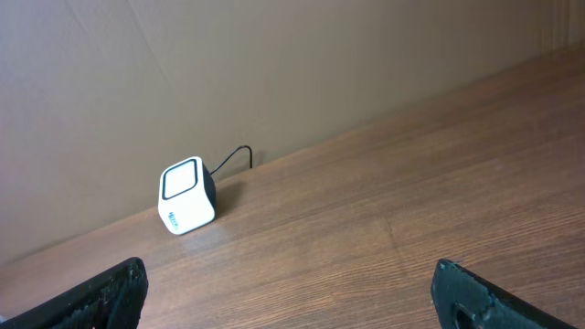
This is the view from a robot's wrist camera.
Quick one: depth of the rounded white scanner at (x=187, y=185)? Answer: It's about 52.0cm away.
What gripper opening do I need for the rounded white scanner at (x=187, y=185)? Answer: Around 10.2cm across.
